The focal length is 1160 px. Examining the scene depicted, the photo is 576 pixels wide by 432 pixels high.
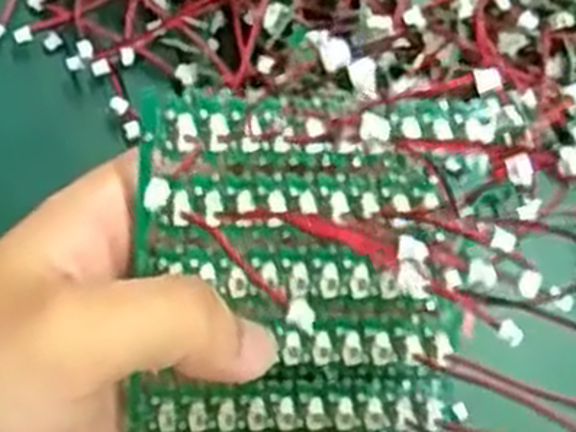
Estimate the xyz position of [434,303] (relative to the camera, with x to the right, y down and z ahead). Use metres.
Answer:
(0.036, 0.022, 0.294)

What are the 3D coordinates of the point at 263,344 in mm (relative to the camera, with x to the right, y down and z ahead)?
(-6, 30, 272)

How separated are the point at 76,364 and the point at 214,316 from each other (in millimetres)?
33

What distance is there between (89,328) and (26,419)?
0.084ft

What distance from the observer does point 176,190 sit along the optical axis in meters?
0.268

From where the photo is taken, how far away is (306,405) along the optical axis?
29.2 cm

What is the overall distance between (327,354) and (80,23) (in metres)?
0.127

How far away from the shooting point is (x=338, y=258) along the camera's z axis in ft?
0.928

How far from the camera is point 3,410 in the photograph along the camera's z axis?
24.6cm

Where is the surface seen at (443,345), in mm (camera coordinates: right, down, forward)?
(38, 32, 293)

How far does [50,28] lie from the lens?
1.118 ft

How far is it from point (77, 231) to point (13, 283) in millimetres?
20

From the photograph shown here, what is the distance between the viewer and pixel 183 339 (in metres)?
0.254

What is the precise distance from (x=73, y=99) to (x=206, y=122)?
91 millimetres

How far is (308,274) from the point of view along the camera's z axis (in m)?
0.281

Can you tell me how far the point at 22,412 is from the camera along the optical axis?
247 mm

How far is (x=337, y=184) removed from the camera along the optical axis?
0.915 feet
